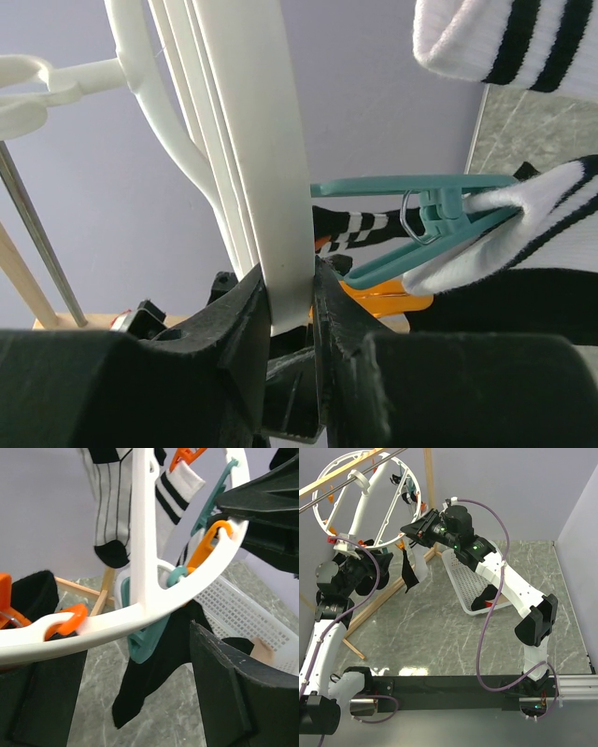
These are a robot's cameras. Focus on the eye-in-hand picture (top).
What side-to-side motion aligns the claw with the white bar at column 271, row 140?
Answer:
4mm left.
